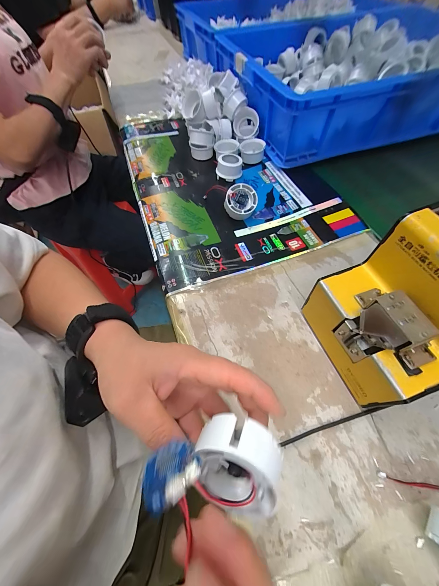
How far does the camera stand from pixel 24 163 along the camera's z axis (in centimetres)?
46.7

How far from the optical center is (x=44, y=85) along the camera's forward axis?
20.69 inches

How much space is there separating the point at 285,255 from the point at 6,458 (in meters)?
0.355

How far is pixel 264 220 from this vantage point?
394 mm

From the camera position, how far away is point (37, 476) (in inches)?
5.49

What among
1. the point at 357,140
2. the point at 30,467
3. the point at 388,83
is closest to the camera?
the point at 30,467

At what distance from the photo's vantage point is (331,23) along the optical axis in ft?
1.905

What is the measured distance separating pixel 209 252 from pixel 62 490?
0.975ft

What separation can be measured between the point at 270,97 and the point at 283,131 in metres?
0.081

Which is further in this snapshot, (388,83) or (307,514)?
(388,83)

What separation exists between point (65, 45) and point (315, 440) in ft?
2.846

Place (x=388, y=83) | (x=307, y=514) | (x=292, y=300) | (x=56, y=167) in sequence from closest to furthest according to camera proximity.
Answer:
(x=307, y=514) < (x=292, y=300) < (x=388, y=83) < (x=56, y=167)

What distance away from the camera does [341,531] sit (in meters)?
0.192

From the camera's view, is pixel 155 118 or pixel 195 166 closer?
pixel 195 166

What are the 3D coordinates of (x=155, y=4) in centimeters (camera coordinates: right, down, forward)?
(-32.8, -146.9, 113.6)

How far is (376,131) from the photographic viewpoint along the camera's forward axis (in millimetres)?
443

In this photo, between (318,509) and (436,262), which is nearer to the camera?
(436,262)

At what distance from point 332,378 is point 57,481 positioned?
0.263m

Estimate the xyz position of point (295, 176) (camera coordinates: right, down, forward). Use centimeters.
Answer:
(15.1, -23.2, 44.4)

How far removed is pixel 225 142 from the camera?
0.489 metres

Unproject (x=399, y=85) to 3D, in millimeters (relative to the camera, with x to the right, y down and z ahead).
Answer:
(306, -354, 380)

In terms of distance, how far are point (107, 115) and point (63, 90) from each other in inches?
19.75

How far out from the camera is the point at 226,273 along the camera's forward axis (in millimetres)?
332
